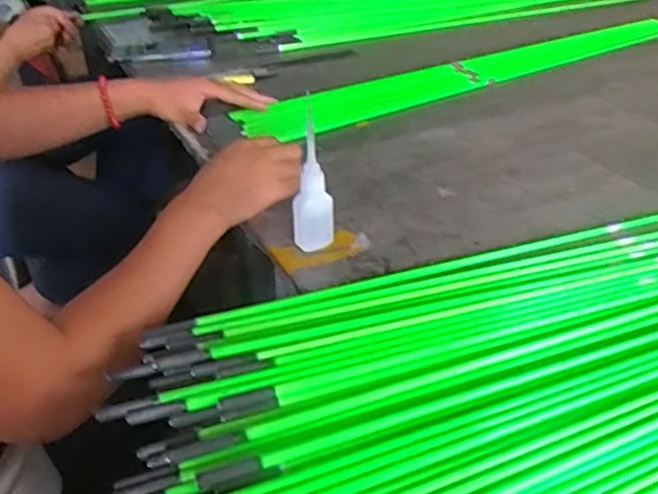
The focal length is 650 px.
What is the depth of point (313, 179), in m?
0.567
